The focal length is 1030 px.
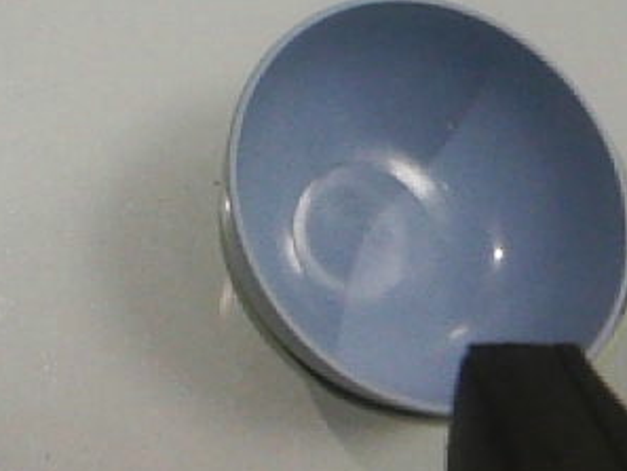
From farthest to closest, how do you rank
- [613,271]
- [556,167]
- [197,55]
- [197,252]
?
[197,55] > [197,252] > [556,167] > [613,271]

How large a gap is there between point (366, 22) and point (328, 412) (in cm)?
13.5

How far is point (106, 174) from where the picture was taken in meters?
0.390

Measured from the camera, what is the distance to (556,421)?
0.099 m

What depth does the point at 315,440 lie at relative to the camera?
36.2 centimetres

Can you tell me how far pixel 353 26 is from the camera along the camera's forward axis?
335 mm

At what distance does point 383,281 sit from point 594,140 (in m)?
0.083

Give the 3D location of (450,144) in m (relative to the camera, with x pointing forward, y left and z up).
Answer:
(0.372, -0.049, 0.032)

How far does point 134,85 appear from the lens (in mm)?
404

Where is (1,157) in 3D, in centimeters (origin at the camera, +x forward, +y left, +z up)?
(38.9, 12.0, 3.0)

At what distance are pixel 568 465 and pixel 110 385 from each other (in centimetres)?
28.6

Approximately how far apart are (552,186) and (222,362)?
129 mm

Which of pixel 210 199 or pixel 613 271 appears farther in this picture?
pixel 210 199

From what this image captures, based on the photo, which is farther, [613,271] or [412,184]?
[412,184]

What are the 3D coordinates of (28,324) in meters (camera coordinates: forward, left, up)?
(0.367, 0.102, -0.032)

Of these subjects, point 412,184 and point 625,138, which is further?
point 625,138

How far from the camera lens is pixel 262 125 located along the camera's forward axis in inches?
12.83

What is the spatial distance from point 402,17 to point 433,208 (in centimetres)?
7.1

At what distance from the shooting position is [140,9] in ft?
1.370

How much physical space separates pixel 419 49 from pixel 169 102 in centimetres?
10.5

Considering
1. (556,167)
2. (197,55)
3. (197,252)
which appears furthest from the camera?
(197,55)

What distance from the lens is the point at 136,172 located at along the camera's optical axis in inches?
15.40

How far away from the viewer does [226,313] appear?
375 mm
